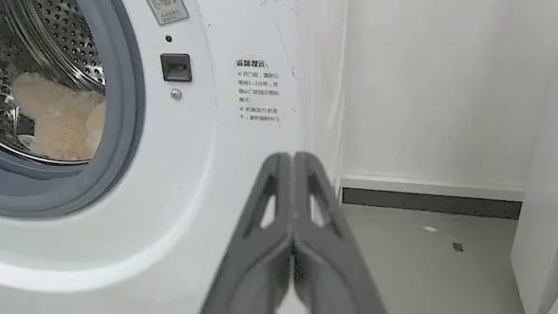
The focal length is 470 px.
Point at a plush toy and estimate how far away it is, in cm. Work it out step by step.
Location: (64, 109)
Opposite edges: (42, 156), (64, 86)
Size in the image = √((64 - 42)² + (156 - 86)²) = 73 px
Real size ≈ 9.4 cm
Depth = focal length · real size / size in the image = 470 · 9.4 / 73 = 60.5 cm
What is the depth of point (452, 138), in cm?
87.8
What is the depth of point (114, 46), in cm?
35.7
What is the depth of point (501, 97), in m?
0.818
